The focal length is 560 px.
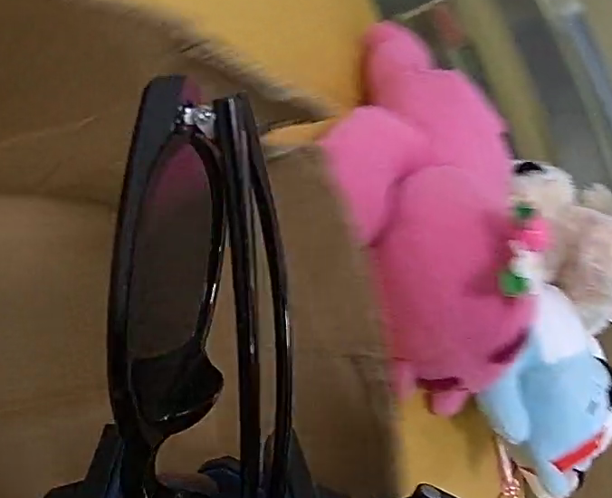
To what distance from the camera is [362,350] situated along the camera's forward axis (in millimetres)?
165

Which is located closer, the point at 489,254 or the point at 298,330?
the point at 298,330

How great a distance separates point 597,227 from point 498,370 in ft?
0.61

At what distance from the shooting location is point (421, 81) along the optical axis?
0.40 metres

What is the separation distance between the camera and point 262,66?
0.35 m

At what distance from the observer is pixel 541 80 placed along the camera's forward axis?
0.62 m

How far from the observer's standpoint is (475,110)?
0.39 metres

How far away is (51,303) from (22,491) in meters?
0.06

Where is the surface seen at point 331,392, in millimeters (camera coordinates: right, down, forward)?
(8, 43, 164)

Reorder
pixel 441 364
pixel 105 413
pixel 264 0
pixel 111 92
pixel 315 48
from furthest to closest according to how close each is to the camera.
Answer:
pixel 315 48, pixel 264 0, pixel 441 364, pixel 105 413, pixel 111 92

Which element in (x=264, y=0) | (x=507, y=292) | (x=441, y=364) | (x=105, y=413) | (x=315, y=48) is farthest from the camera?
(x=315, y=48)

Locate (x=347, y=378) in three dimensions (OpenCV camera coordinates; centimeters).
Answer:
(1.3, 3.8, 16.4)

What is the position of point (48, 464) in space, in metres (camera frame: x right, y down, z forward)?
(-0.072, 0.061, 0.138)

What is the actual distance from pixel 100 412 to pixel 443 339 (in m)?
0.20

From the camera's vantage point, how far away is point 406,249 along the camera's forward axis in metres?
0.29

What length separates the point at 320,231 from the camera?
174 mm

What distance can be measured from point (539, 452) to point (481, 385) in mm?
121

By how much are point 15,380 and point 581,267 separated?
43.6 cm

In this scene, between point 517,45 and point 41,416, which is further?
point 517,45

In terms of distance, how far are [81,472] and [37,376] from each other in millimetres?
32

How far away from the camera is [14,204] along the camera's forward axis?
0.15 m

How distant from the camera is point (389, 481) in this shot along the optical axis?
0.15 m
